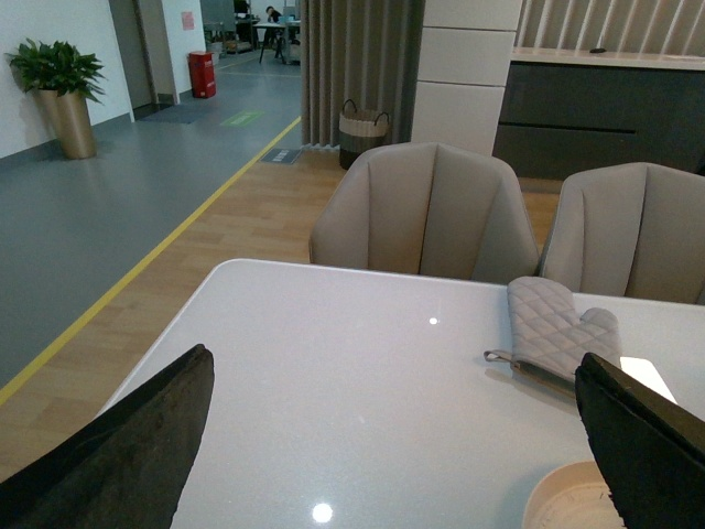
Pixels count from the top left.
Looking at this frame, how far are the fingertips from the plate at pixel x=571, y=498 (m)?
About 0.427 m from the plate at pixel x=571, y=498.

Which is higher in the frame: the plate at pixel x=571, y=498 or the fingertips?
In the frame, the fingertips appear higher than the plate at pixel x=571, y=498.

